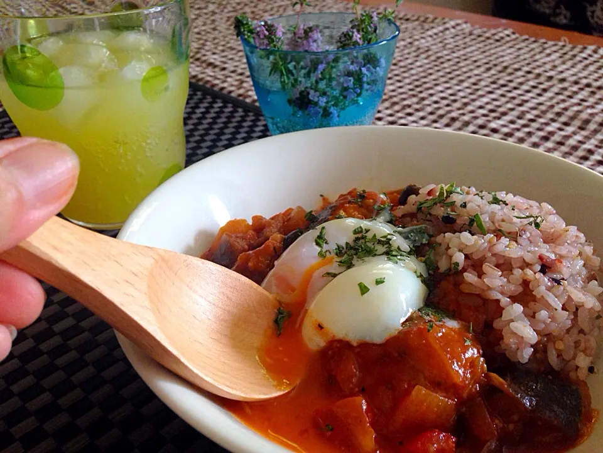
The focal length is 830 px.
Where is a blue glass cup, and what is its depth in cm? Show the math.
Pixel: (321, 74)
Edge pixels: (255, 90), (392, 56)
Apparent span = sqrt((392 - 255)^2 + (90 - 56)^2) = 141 px
Actual span: about 6.8 cm
Depth = focal length * actual span / apparent span = 830 * 6.8 / 141 = 40.0 cm
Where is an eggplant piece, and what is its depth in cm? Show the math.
Pixel: (546, 400)
Edge pixels: (505, 369), (579, 425)
Apparent span = sqrt((579 - 505)^2 + (425 - 369)^2) = 93 px
Actual span: about 3.0 cm
Depth = focal length * actual span / apparent span = 830 * 3.0 / 93 = 26.8 cm
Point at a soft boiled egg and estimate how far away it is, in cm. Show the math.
Pixel: (347, 286)
Edge pixels: (264, 280), (424, 285)
Apparent span = sqrt((424 - 264)^2 + (285 - 280)^2) = 160 px
Actual span: about 5.6 cm
Depth = focal length * actual span / apparent span = 830 * 5.6 / 160 = 29.1 cm
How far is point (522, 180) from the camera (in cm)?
34.4
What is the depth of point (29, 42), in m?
0.337
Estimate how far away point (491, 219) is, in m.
0.312
